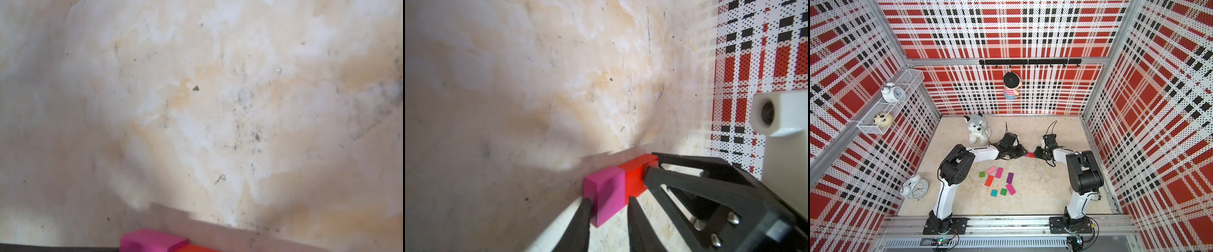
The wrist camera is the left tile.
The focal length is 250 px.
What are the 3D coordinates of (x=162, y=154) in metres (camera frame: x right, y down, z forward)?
(-0.019, 0.015, 0.142)

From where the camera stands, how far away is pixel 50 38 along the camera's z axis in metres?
0.224

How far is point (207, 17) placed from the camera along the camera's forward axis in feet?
0.431

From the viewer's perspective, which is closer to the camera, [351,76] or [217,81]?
[351,76]

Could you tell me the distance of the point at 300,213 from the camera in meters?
0.092

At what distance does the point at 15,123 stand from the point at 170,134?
6.94 inches

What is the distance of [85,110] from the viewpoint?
0.190 metres

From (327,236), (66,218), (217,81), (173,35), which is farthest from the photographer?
(66,218)

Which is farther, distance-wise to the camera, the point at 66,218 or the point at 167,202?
the point at 66,218

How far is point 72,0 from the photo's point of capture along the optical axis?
208 mm

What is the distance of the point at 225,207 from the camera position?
11.5 cm

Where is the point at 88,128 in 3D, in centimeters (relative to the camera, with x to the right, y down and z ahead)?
(-7.1, 0.3, 18.6)

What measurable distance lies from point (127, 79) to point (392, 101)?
0.457 feet

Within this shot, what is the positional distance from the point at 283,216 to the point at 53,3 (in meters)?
0.220

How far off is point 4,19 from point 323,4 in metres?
0.280

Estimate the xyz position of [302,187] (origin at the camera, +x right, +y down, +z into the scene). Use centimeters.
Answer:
(4.0, 2.3, 9.3)

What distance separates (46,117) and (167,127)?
0.125m

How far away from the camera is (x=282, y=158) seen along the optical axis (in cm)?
9.9

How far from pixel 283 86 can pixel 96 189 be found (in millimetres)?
136

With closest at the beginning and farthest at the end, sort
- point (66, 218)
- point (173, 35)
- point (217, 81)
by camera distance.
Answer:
1. point (217, 81)
2. point (173, 35)
3. point (66, 218)

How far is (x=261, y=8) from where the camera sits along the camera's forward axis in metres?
0.113

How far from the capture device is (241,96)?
115 mm

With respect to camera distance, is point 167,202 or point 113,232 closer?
point 167,202
